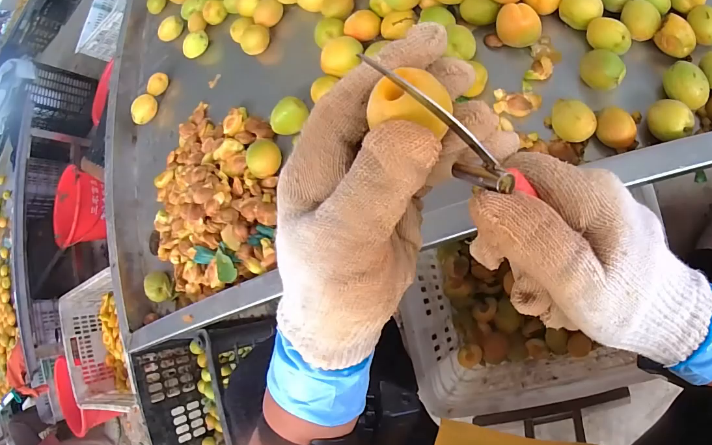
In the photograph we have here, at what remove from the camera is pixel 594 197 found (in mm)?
151

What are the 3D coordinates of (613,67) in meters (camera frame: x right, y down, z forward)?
(0.218, -0.152, 0.288)

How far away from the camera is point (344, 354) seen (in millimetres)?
202

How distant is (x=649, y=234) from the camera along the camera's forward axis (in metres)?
0.145

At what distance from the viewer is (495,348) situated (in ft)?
2.104

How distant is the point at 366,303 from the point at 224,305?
1.004ft

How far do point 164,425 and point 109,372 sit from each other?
570mm

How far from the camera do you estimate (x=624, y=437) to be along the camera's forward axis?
0.588 metres

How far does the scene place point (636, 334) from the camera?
0.148 meters

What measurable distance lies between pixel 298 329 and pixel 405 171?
0.319 ft

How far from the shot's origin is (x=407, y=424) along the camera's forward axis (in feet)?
0.843

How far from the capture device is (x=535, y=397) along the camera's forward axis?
1.394 feet

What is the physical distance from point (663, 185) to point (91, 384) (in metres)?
1.858

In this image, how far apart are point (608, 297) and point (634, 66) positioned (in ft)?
1.118

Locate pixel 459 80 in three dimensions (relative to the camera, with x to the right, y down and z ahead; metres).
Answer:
(0.046, -0.069, 0.178)

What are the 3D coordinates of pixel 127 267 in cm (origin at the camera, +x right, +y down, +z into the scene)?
(-39.7, 5.7, 60.4)

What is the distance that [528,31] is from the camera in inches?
13.01
